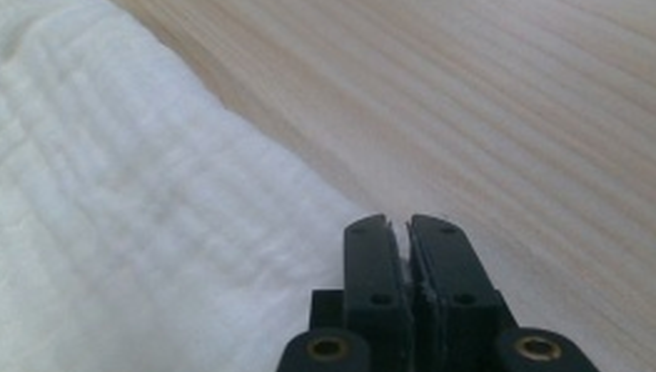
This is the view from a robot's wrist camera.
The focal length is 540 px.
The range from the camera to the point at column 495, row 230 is 0.116 m.
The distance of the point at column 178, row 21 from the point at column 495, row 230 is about 0.127 m.
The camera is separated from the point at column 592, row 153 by 0.122 m.
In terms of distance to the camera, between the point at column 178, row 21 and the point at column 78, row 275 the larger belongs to the point at column 178, row 21.
